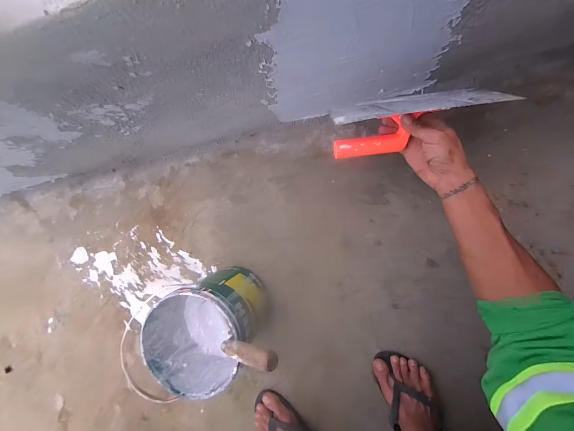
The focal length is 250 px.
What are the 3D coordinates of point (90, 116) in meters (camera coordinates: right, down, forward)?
(-0.320, -0.161, 0.410)

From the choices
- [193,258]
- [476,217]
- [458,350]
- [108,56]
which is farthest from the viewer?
[193,258]

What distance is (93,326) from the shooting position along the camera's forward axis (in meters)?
0.665

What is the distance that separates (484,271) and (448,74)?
37.6 cm

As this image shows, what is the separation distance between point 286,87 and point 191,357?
53.1 cm

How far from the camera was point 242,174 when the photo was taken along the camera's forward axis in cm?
59.1

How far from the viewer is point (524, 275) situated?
304 millimetres

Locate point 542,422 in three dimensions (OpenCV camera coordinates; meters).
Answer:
(0.223, 0.181, 0.219)

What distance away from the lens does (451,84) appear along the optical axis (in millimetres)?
508

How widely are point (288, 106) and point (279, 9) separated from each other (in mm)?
278

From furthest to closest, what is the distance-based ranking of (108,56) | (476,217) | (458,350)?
(458,350) > (476,217) > (108,56)

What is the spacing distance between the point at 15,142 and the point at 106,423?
72.1 cm

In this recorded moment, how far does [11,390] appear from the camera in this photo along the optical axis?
2.245ft

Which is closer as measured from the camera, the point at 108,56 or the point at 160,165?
the point at 108,56

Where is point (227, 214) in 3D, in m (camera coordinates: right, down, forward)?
(-0.141, -0.003, 0.599)

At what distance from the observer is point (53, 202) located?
2.240ft

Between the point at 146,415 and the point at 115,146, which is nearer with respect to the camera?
the point at 115,146

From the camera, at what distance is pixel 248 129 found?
571mm

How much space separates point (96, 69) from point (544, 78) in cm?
75.0

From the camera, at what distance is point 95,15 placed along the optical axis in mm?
240

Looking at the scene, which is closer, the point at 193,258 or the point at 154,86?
the point at 154,86

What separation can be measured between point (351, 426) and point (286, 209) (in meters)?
0.500

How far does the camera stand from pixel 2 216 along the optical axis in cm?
73.0
